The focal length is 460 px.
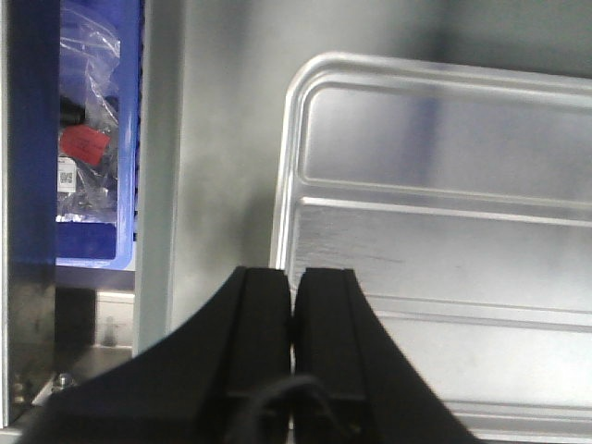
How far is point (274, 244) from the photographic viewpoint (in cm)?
18.4

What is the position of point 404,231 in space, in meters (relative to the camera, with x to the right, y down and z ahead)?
(0.049, 0.012, 0.187)

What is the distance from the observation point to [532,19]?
0.179 m

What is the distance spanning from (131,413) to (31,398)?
178 millimetres

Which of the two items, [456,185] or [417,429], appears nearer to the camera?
[417,429]

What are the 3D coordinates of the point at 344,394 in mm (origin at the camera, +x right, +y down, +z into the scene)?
(9, 29, 69)

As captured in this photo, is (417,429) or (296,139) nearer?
(417,429)

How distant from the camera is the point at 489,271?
192 mm

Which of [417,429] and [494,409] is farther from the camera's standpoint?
[494,409]

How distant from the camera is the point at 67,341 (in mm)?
229

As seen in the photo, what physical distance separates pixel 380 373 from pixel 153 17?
145 millimetres

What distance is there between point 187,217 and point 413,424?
14.2 centimetres

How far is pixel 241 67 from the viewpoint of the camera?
18.1 cm

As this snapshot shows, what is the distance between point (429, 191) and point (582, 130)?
0.214 ft

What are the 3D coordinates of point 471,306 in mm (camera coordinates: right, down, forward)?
(79, 44, 194)

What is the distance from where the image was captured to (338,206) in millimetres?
185

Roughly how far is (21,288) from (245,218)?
90 millimetres

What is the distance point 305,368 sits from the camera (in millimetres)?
78

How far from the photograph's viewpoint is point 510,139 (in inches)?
7.21

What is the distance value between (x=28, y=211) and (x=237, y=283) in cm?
11.5

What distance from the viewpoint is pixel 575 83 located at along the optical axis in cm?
17.9
